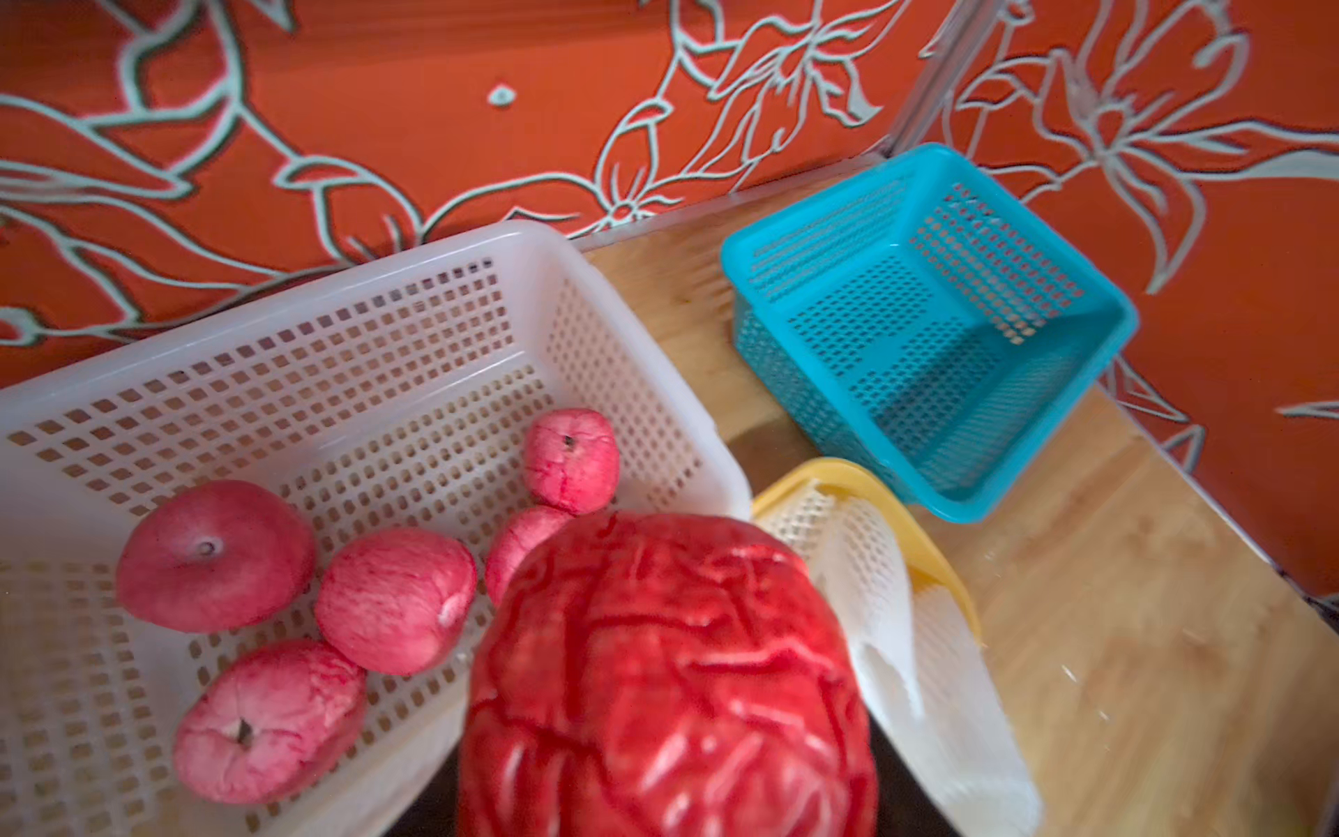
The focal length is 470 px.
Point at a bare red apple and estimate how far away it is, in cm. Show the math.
Pixel: (216, 565)
Opposite edges: (197, 487), (229, 628)
Span in the image = √((229 - 197)² + (628 - 487)²) = 145 px
Actual span ≈ 7.0 cm
Distance from the camera = focal length × actual span / span in the image = 470 × 7.0 / 145 = 22.7 cm
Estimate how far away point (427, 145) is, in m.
0.354
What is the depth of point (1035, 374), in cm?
45.9
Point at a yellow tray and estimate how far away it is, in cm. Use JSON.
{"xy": [844, 480], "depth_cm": 35.0}
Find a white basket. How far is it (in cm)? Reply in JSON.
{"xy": [360, 393], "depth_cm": 32.9}
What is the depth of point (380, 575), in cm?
24.6
